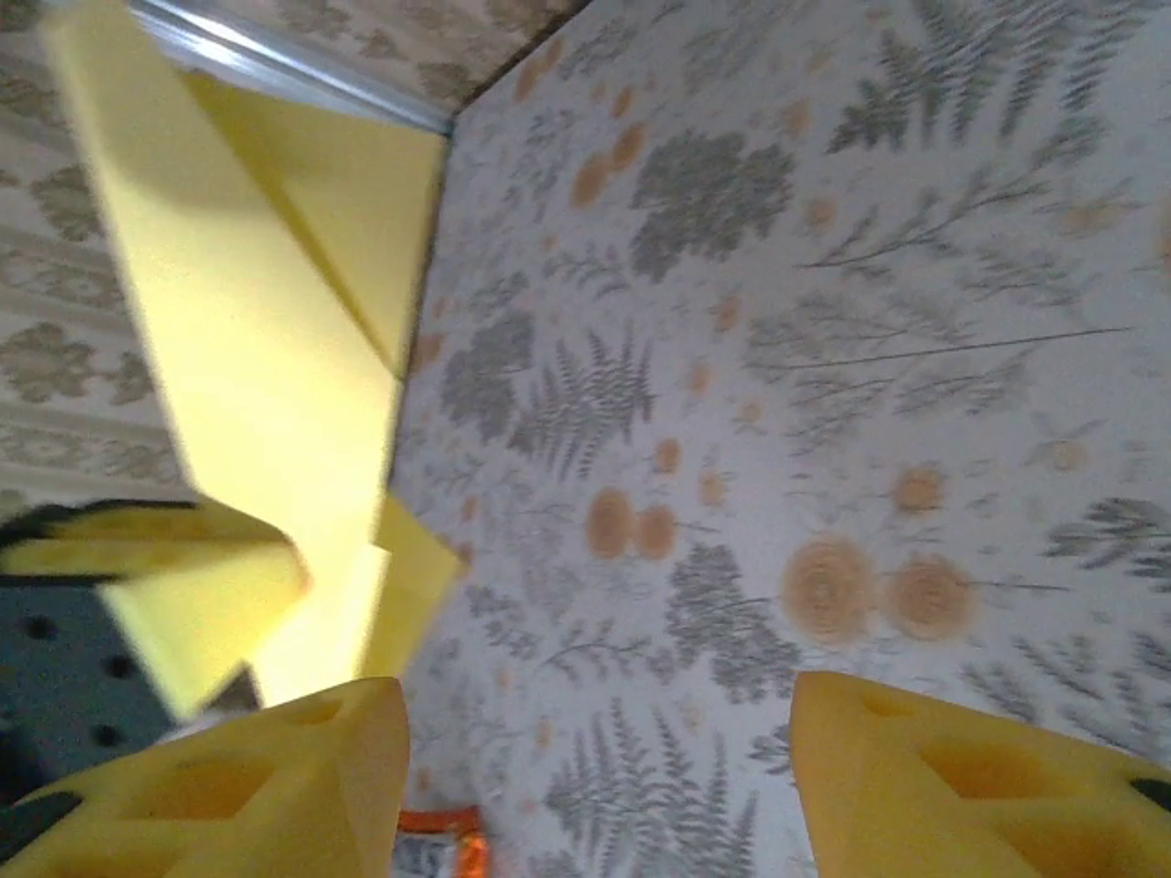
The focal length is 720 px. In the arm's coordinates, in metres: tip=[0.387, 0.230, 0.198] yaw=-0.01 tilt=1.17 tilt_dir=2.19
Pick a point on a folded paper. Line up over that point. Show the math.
Folded paper: at (275, 330)
Where the gripper would land: (1141, 713)
Gap right in the picture ≈ -0.072 m
Gap up in the picture ≈ 0.082 m
Picture right, in the arm's axes = (cos(yaw), sin(yaw)) = (cos(-0.01), sin(-0.01)) = (1.000, -0.010)
Picture up, in the arm's axes = (-sin(yaw), cos(yaw)) = (0.010, 1.000)
Move = gap right × picture right + gap up × picture up = -0.072 × (1.000, -0.010) + 0.082 × (0.010, 1.000) = (-0.071, 0.083) m
Target = tip + move = (0.387, 0.230) + (-0.071, 0.083) = (0.316, 0.313) m
Length of the move = √((-0.071)² + 0.083²) = 0.109 m
Lined up before moving (within 0.02 m)? 0.109 ≥ 0.02, so no
